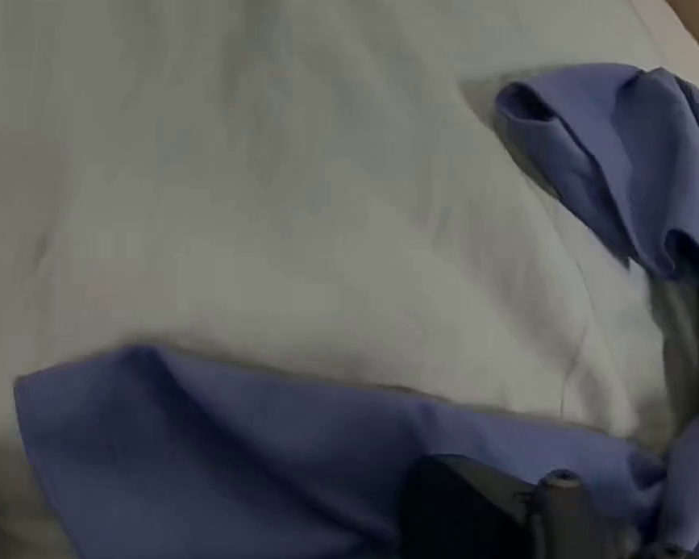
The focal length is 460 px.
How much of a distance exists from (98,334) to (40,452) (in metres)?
0.03

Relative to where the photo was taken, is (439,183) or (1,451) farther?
(439,183)

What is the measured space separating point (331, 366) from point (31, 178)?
8.1cm

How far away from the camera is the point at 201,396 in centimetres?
8.6

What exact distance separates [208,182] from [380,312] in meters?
0.05

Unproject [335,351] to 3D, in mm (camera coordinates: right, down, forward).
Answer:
(-3, 16, 102)

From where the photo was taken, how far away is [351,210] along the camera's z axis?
4.63 inches

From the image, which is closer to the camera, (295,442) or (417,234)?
(295,442)

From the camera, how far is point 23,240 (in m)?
0.08

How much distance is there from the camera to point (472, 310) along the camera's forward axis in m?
0.12

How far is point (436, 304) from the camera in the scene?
0.389 feet

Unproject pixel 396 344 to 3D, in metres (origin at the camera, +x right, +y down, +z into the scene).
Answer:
(0.011, 0.015, 0.109)

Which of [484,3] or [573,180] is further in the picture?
[484,3]

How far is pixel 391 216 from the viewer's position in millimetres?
122

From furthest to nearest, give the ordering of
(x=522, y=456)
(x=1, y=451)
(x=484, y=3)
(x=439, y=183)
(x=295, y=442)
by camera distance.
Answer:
(x=484, y=3), (x=439, y=183), (x=522, y=456), (x=295, y=442), (x=1, y=451)

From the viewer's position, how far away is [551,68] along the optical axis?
208 mm

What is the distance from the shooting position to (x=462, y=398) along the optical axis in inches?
4.43

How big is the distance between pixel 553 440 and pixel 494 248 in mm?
57

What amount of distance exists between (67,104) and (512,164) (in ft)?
0.47

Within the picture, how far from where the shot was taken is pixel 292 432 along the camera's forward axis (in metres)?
0.09

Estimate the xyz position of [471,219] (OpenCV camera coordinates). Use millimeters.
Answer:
(37, -17, 136)

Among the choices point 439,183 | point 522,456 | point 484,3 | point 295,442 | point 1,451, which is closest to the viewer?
point 1,451

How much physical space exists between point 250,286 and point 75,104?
0.214 feet
